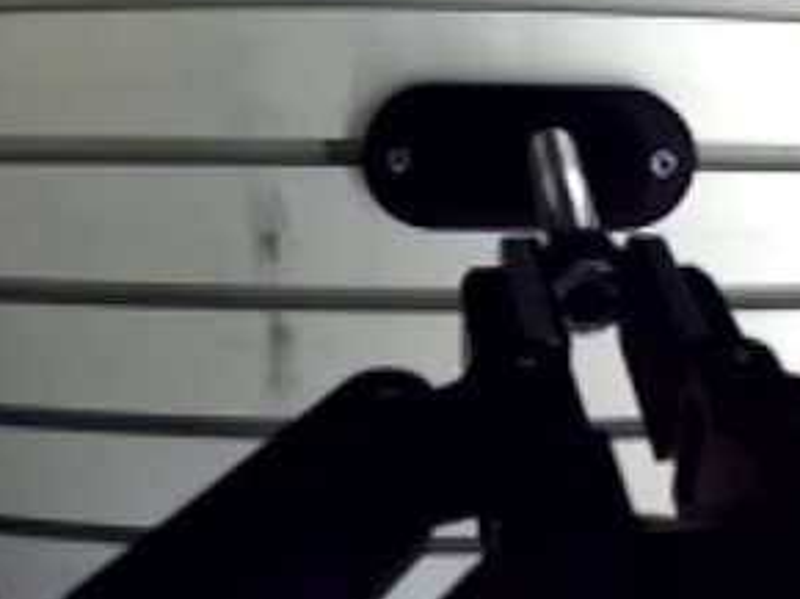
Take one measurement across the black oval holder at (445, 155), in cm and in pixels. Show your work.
Real size: about 10.4 cm
Edges: (362, 157), (696, 157)
Size in pixels = 696 - 362 = 334 px
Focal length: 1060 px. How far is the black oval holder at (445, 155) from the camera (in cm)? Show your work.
Distance = focal length * real size / size in pixels = 1060 * 10.4 / 334 = 33.0 cm
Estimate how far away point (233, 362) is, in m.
0.354
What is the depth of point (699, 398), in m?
0.132
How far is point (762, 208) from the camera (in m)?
0.339
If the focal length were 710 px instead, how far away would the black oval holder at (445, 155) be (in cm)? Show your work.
Distance = focal length * real size / size in pixels = 710 * 10.4 / 334 = 22.1 cm
